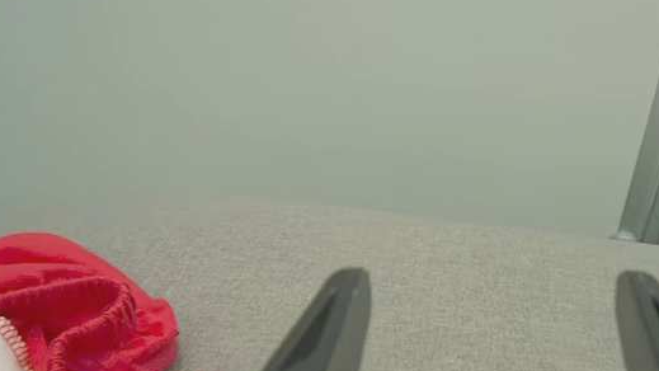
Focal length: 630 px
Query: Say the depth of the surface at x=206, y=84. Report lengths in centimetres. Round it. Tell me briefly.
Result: Maybe 77 cm.
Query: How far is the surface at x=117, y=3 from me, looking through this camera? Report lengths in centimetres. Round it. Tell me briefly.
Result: 75 cm from the camera.
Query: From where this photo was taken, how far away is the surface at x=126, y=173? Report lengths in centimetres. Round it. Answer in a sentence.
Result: It's 83 cm away.
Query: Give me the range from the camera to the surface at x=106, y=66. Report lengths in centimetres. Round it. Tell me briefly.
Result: 79 cm from the camera.
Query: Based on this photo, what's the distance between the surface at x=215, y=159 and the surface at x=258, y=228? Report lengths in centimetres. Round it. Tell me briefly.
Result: Straight line: 39 cm.
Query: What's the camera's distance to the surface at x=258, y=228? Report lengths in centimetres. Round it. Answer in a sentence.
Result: It's about 43 cm away.
